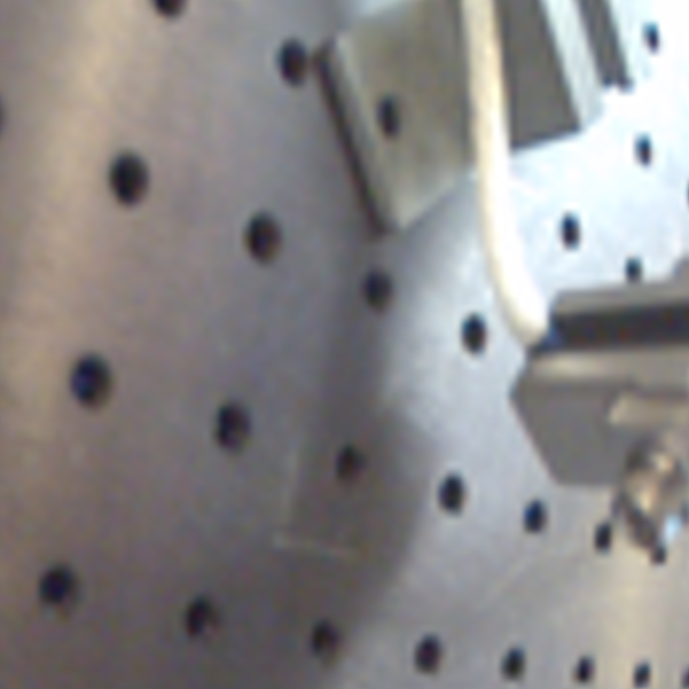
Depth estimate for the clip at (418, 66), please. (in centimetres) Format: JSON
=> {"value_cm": 15.4}
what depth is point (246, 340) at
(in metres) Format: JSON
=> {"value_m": 0.137}
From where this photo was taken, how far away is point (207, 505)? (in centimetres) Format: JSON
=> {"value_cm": 13.3}
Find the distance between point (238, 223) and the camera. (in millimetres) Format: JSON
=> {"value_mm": 137}
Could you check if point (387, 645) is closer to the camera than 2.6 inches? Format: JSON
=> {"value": false}
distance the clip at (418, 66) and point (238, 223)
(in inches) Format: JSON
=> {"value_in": 1.7}
